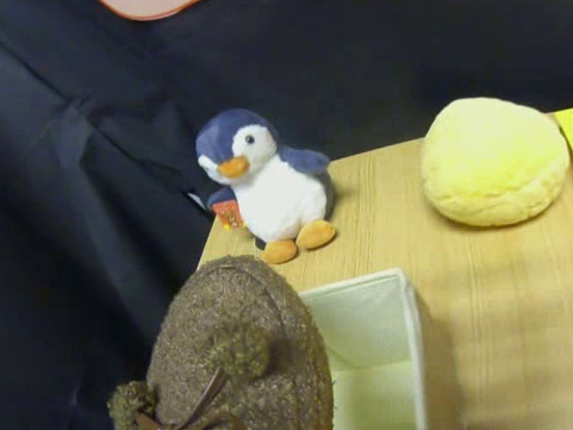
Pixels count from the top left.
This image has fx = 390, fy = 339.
Give me the range from the camera to the round yellow cushion at (493, 160). Roughly is fine. -> Around 336 millimeters.
Give me the range from the camera to the plush penguin at (266, 184). Roughly is fine. -> Around 490 millimeters.
Give me the range from the camera to the spot at pixel (374, 60). Roughly is fine. -> Around 580 millimeters.
Give me the range from the camera to the spot at pixel (89, 105). Roughly is fine. -> Around 770 millimeters.
